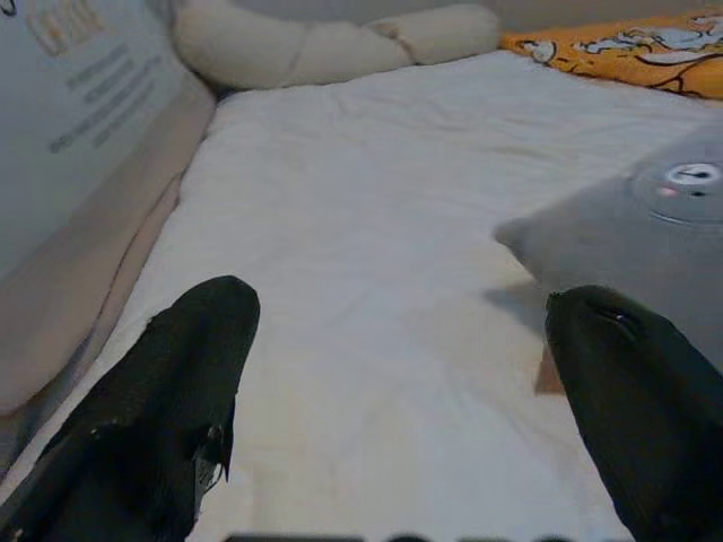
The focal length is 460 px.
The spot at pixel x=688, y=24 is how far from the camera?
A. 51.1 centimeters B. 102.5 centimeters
B
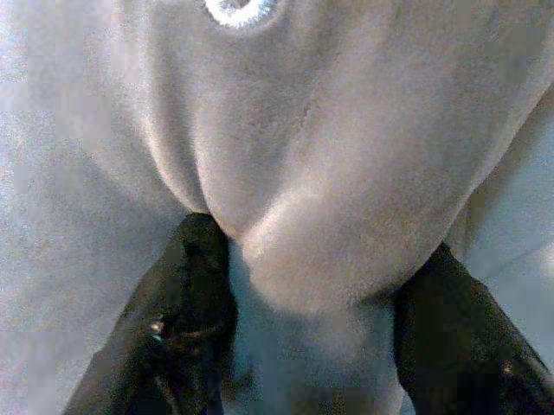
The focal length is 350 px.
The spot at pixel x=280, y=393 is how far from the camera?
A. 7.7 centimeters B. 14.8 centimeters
A
